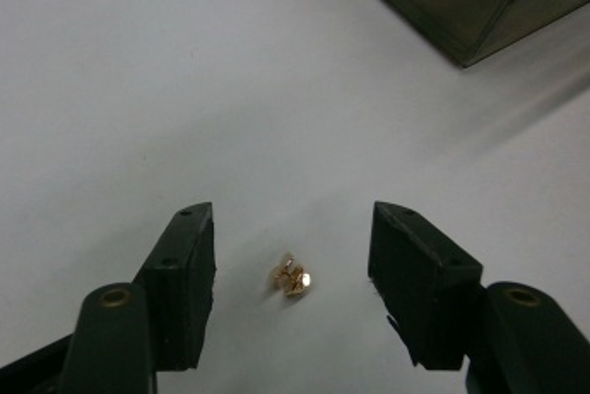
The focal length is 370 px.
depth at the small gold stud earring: 128 millimetres.
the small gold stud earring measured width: 12 millimetres.
